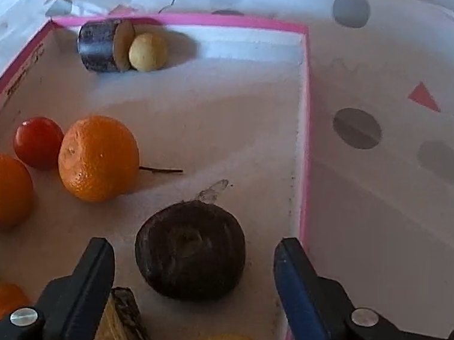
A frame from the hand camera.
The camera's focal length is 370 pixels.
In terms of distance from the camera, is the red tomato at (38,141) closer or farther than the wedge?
farther

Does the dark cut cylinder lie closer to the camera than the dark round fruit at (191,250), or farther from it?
farther

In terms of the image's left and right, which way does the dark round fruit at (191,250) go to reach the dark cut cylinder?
left

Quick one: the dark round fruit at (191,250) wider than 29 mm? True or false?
True.

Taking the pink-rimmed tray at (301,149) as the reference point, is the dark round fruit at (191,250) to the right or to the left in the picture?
left

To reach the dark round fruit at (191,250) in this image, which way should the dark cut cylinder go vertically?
down

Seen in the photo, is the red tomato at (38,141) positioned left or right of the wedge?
left

